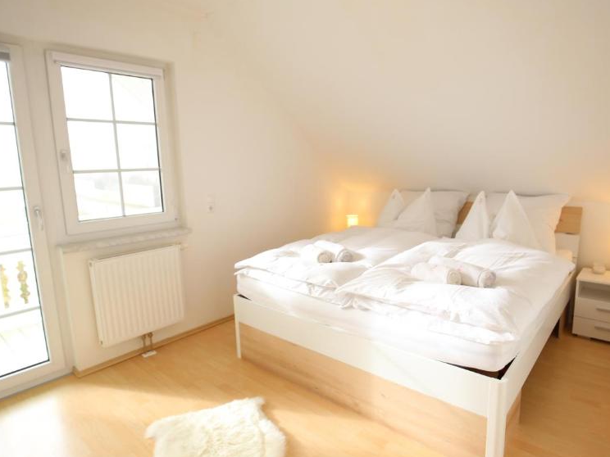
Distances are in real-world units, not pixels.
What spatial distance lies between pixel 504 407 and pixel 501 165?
2.24 metres

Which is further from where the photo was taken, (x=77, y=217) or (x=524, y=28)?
(x=77, y=217)

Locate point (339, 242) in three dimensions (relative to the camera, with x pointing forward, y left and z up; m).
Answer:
(3.20, -0.29, -0.11)

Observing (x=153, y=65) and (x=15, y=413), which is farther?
(x=153, y=65)

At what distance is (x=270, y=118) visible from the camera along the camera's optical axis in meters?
3.84

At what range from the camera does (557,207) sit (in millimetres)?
3054

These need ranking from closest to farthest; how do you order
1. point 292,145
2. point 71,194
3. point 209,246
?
point 71,194
point 209,246
point 292,145

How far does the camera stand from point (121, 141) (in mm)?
2986

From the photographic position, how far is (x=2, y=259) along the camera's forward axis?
8.56 feet

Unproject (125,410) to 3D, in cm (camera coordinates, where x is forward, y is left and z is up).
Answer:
(243, 102, -105)

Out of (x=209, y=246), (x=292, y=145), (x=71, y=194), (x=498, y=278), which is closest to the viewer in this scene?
(x=498, y=278)

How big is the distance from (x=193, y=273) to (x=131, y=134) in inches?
46.0

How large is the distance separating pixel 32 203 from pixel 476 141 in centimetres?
316

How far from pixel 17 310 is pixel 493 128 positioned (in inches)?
137

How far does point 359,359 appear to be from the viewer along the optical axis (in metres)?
2.12

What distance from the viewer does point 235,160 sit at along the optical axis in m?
3.59

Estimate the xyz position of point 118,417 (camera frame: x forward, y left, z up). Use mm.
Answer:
(2379, 1038, -1065)

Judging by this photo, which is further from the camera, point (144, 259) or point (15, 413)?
point (144, 259)

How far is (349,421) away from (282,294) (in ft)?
2.66

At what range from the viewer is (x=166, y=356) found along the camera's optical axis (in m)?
3.05

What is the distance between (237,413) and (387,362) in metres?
0.90

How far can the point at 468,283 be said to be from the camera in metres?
2.06

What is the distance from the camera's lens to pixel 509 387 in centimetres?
169
